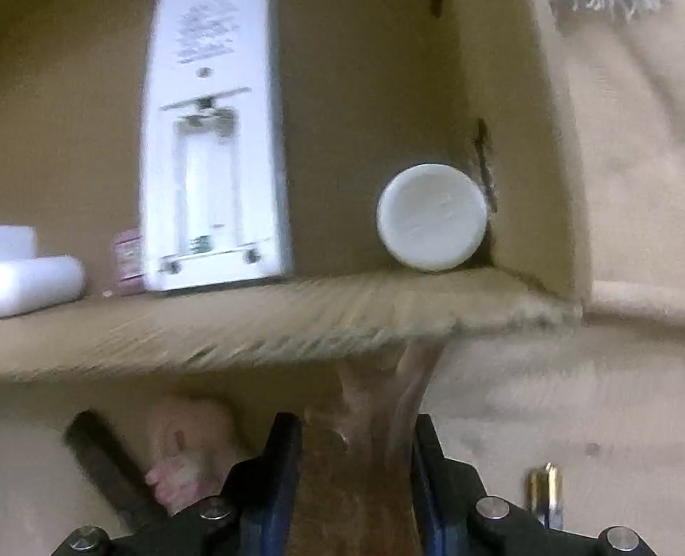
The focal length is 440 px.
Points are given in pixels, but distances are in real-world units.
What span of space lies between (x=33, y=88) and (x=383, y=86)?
18.4cm

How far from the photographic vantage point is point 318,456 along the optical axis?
111mm

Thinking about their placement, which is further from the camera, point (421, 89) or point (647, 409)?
point (421, 89)

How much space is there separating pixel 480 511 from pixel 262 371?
88 millimetres

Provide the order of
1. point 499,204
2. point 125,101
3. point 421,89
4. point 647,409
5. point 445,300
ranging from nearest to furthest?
1. point 445,300
2. point 499,204
3. point 647,409
4. point 421,89
5. point 125,101

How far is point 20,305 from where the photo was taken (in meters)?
0.13

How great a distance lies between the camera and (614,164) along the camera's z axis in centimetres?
13.6

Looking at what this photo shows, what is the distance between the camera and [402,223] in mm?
106

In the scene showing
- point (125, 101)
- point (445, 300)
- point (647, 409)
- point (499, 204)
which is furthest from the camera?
point (125, 101)

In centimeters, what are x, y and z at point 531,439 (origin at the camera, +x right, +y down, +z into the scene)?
(5.8, 4.9, 11.8)

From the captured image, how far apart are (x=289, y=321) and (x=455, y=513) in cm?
4.9

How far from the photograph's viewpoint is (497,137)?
0.08 meters

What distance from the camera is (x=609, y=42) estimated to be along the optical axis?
0.15m

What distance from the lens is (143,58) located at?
16.0 centimetres

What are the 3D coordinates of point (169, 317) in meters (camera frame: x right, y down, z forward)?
(-0.038, 0.008, 0.089)

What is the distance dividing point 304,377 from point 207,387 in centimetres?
3.6

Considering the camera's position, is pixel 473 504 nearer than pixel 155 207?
Yes

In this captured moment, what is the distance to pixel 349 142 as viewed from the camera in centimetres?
14.6

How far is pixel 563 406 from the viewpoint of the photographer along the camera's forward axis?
0.389 feet

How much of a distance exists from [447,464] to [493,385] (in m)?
0.04

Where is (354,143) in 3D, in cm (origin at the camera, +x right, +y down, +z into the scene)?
(0.4, -4.7, 14.6)

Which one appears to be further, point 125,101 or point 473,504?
point 125,101

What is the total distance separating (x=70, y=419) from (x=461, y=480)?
15.7 centimetres
